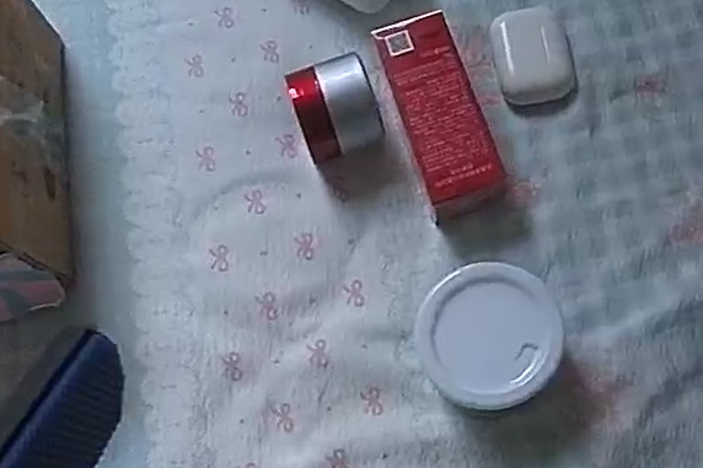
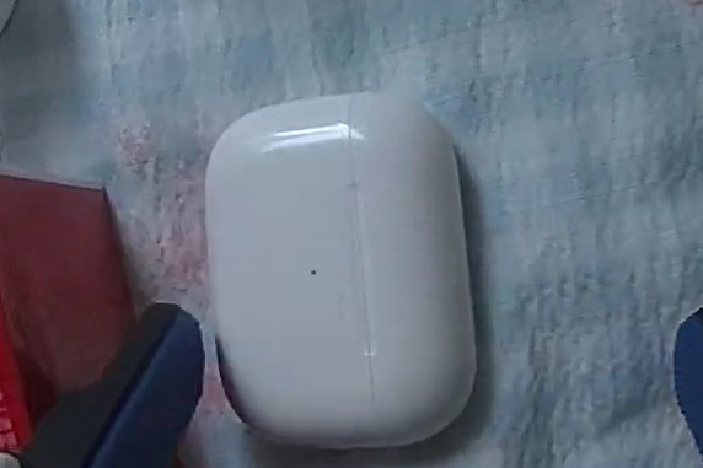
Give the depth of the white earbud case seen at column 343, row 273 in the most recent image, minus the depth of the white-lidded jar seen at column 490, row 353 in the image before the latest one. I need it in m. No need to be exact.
-0.21 m
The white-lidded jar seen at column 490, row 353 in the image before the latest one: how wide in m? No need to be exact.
0.07 m
